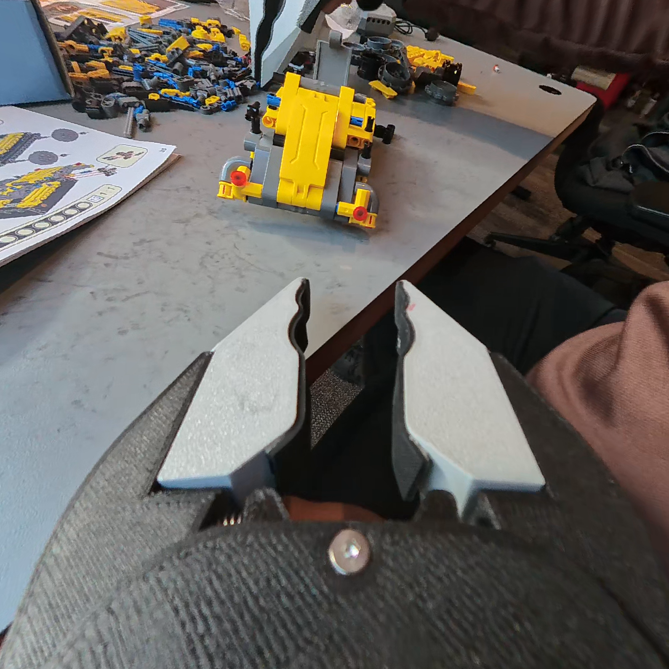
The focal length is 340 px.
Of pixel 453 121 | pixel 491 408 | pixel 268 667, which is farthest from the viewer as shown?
pixel 453 121

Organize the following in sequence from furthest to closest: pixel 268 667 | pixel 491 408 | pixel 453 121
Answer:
pixel 453 121, pixel 491 408, pixel 268 667

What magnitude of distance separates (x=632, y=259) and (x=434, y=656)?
191.6 cm

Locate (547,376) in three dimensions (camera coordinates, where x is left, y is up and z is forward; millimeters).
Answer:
(-137, -25, 212)

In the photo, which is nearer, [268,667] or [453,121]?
[268,667]

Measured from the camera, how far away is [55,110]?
0.773ft

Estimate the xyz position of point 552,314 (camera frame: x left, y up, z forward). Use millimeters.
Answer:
(-213, 22, 317)

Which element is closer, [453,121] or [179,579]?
[179,579]

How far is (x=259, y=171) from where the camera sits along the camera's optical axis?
18.4 centimetres

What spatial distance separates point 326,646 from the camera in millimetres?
44

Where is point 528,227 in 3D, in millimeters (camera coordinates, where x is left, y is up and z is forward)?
(-879, 493, 1458)

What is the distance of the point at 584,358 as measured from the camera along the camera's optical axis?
20.3 centimetres

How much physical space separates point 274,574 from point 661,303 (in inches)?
8.95

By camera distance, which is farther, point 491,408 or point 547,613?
point 491,408

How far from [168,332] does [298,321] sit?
0.070 meters

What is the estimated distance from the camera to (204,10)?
435 millimetres

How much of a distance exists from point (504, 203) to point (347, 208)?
1.696 meters

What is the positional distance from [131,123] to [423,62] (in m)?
0.369

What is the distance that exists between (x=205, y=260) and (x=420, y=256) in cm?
12.1

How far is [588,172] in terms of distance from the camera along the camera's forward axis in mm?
831

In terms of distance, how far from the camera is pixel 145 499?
0.064 m

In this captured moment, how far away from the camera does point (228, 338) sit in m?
0.100

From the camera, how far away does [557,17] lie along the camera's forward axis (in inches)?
10.10
